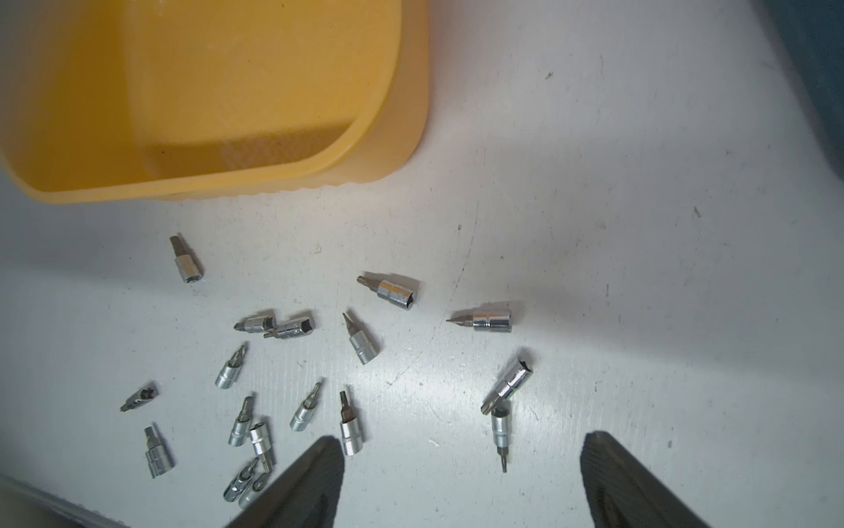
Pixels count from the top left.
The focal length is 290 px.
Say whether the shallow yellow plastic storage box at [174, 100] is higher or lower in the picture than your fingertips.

The shallow yellow plastic storage box at [174, 100] is higher in the picture.

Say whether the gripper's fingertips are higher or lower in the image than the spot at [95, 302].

In the image, the gripper's fingertips appear lower than the spot at [95, 302].

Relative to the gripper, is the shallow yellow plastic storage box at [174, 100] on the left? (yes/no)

yes

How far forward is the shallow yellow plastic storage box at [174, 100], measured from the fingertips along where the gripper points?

169 millimeters more.

